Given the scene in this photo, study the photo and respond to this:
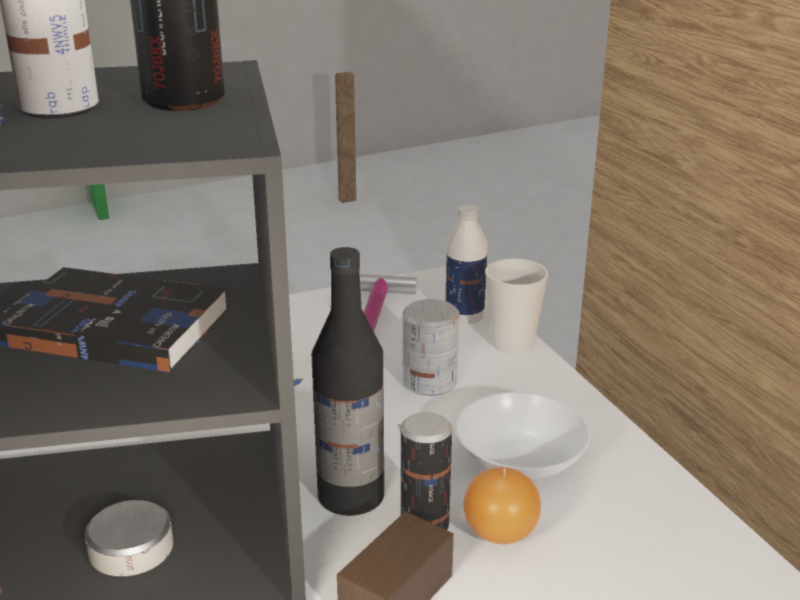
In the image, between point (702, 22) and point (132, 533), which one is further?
point (702, 22)

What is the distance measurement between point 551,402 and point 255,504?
38.3cm

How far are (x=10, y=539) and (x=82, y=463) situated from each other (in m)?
0.138

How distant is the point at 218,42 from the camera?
85.8cm

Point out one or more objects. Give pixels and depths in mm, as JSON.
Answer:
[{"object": "bottle", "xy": [348, 397], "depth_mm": 1031}]

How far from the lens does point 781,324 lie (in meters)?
1.366

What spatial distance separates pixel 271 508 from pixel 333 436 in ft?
0.377

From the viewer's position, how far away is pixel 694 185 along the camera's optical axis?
1.485 metres

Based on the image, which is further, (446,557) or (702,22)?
(702,22)

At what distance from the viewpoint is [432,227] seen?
3.386 m

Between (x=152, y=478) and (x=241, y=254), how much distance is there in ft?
6.857

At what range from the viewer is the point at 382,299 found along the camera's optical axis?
1525mm

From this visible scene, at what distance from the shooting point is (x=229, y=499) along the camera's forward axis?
43.56 inches

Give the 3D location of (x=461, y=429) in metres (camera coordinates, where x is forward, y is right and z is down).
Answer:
(1.190, 0.073, 0.154)

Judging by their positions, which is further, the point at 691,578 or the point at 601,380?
the point at 601,380

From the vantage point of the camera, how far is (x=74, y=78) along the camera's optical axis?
0.832 meters

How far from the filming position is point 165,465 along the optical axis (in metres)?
1.162

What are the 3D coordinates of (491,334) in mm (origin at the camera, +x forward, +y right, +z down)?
(1429, 131, 49)
